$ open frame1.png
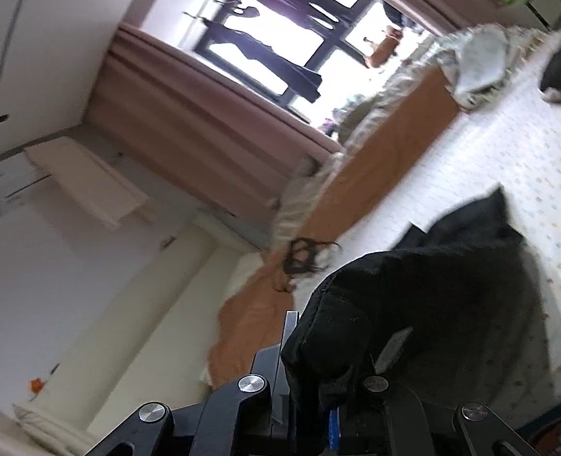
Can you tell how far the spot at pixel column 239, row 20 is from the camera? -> 2.11 m
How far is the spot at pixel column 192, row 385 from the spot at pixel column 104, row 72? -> 2.16 m
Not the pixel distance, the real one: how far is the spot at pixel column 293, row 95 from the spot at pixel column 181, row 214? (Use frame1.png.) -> 1.42 m
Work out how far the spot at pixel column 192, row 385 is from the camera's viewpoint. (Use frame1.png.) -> 1.29 m
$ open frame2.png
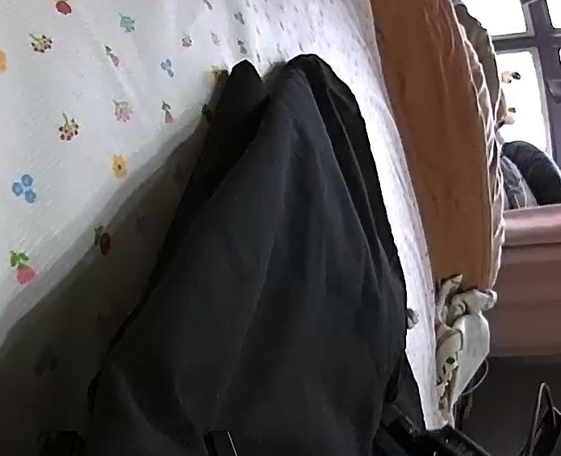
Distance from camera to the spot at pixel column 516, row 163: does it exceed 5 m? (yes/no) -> no
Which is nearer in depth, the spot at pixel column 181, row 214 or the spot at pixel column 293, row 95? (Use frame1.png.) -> the spot at pixel column 181, row 214
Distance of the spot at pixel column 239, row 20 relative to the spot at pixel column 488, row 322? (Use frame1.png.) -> 2.57 m
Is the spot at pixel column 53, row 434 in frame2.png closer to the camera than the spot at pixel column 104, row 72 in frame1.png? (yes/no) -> yes
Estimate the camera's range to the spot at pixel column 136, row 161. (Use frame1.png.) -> 2.29 m
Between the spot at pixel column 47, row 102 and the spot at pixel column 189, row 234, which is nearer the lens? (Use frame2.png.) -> the spot at pixel column 47, row 102
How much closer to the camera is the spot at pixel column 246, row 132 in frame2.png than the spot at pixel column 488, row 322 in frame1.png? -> 0.10 m
